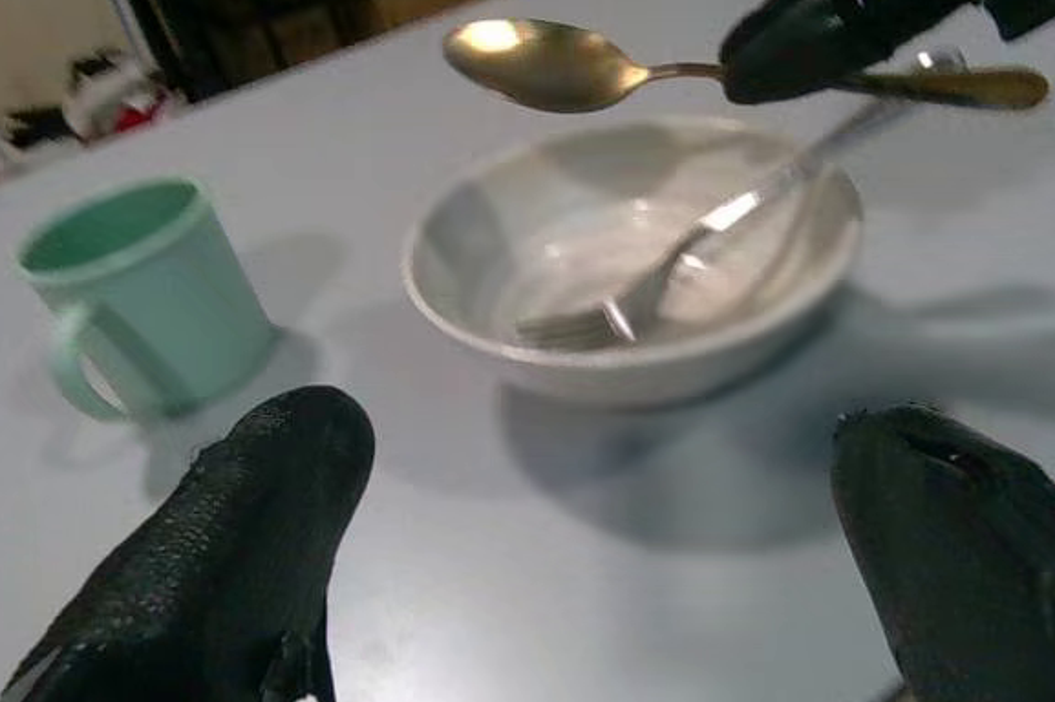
Q: An arrow drawn on the photo from the gold spoon at 553,66 to the mug at 138,275 points which way horizontally, left or right?
A: Left.
Q: Suppose the gold spoon at 553,66 and the mug at 138,275 swapped positions. From the camera's view, which side of the gold spoon at 553,66 would the mug at 138,275 sit on, left or right?
A: Right.
